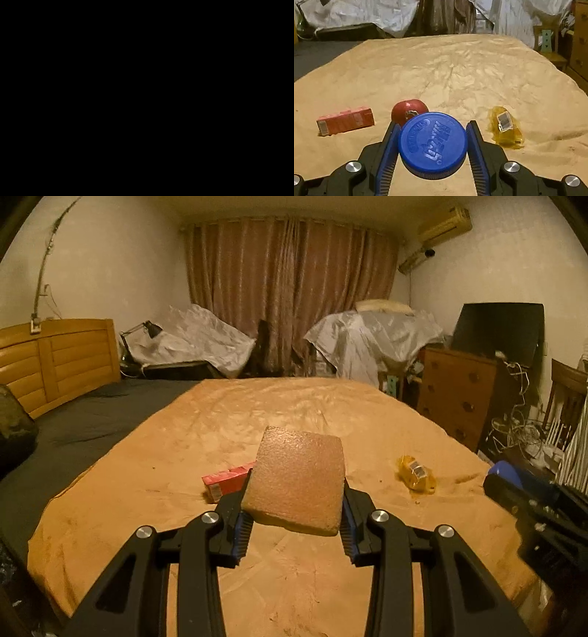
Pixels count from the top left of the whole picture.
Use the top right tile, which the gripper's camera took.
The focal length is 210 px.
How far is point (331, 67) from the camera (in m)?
0.91
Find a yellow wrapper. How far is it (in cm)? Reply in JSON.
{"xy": [506, 127], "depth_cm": 35.8}
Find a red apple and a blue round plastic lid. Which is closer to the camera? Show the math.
Red apple: pixel (408, 109), depth ≈ 39.4 cm
Blue round plastic lid: pixel (432, 145), depth ≈ 9.8 cm
Comparison: 9.8 < 39.4
Answer: blue round plastic lid
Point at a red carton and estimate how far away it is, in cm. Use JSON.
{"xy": [346, 122], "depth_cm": 41.3}
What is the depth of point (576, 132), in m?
0.35
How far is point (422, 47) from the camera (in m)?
1.16
